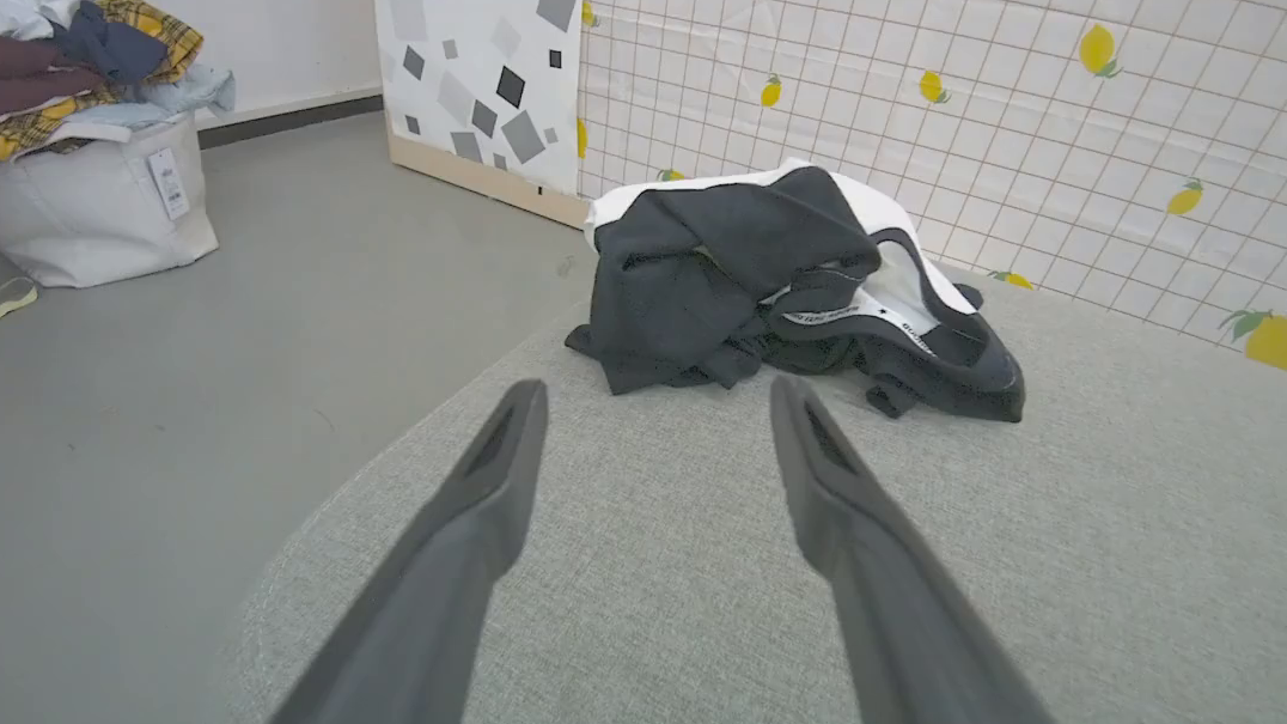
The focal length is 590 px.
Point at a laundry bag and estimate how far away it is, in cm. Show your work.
Pixel: (73, 204)
Edges: (73, 150), (109, 283)
Size in pixels = √((109 − 73)² + (283 − 150)²) = 138 px
Real size ≈ 23.8 cm
Distance from the camera = focal length × real size ÷ size in pixels = 590 × 23.8 ÷ 138 = 101.8 cm
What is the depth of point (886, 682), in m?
0.071
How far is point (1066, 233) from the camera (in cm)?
85.5
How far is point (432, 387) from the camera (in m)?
0.893
